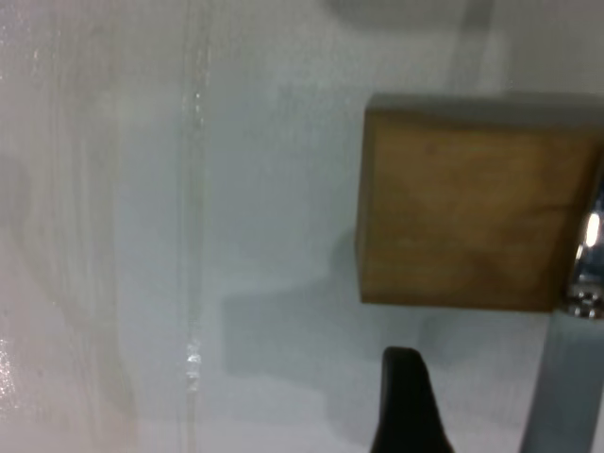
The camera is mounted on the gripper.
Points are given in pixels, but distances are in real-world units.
The segment joining the point at <172, 107> and the point at <299, 255> has a length of 4.5cm.
The segment joining the point at <145, 389> and the point at <104, 61> has a length of 8.2cm.
Checking the point at <234, 408> against the point at <172, 107>, the farther from the camera turns out to be the point at <234, 408>.
By my estimate, the point at <104, 61> is 12.4cm from the camera.
